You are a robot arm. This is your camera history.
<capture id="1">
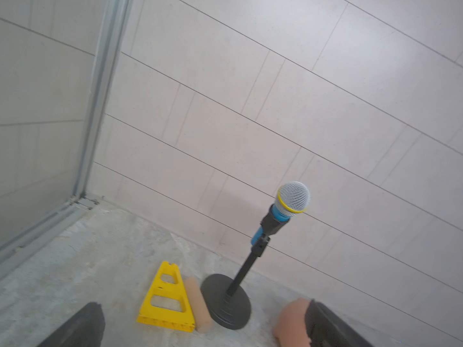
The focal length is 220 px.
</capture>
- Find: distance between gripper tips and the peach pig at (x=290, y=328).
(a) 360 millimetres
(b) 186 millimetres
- a
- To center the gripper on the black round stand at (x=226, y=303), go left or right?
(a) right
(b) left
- a
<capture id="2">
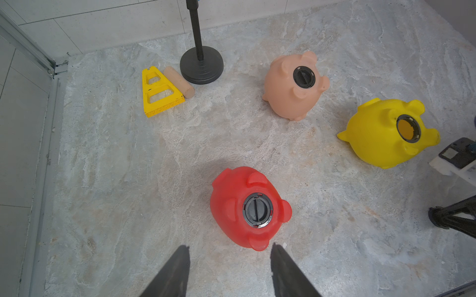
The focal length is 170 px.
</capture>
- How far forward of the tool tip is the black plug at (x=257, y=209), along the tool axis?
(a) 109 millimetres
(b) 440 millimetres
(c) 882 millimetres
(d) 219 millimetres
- a
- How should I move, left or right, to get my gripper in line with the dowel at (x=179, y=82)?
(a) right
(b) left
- b
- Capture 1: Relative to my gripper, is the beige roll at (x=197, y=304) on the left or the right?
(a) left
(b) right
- a
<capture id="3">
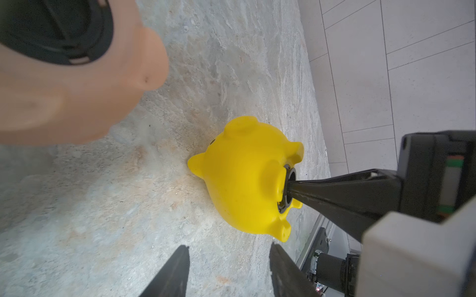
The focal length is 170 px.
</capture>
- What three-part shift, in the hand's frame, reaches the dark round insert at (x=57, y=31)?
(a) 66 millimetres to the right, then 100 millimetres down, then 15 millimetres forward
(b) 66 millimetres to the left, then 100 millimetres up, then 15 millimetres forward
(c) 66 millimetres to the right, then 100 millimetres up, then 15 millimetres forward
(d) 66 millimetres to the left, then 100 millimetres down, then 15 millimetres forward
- b
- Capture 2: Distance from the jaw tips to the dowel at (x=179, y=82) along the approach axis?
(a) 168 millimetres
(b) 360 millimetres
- b
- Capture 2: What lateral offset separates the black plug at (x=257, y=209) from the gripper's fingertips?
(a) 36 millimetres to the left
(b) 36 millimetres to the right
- b
